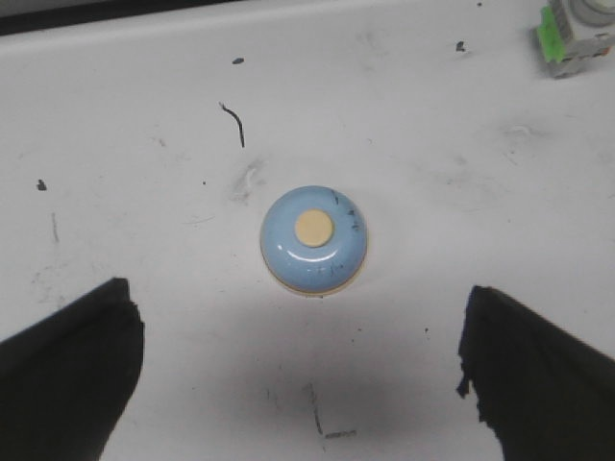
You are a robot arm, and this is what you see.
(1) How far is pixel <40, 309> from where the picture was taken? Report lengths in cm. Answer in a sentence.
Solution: Pixel <40, 309> has a depth from the camera of 27.3 cm.
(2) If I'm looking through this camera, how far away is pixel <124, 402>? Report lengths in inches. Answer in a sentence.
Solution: In this image, the depth of pixel <124, 402> is roughly 3.5 in.
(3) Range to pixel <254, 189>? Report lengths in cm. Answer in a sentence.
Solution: The range from the camera to pixel <254, 189> is 28.9 cm.
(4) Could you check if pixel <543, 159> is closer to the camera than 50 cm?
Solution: yes
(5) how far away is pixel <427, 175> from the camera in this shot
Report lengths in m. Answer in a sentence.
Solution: Seen from the camera, pixel <427, 175> lies at a depth of 0.288 m.
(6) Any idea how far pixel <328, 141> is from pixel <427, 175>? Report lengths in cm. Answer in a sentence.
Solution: The distance of pixel <328, 141> from pixel <427, 175> is about 6.4 cm.
